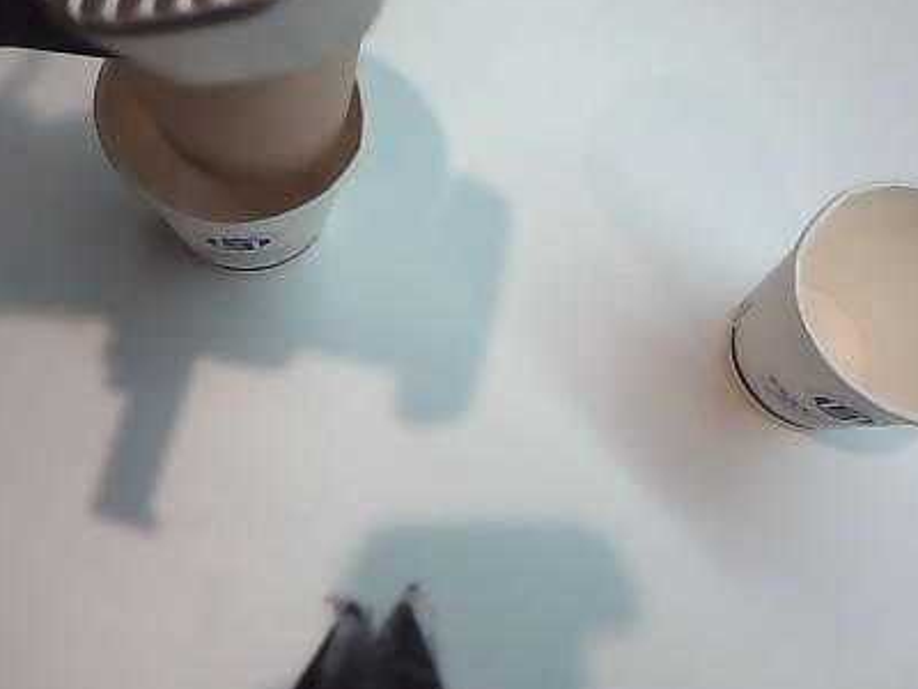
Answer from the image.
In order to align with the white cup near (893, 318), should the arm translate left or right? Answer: right
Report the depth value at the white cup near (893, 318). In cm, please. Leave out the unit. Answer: 37.5
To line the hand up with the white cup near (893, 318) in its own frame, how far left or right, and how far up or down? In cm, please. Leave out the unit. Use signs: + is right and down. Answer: [15.2, 14.8]
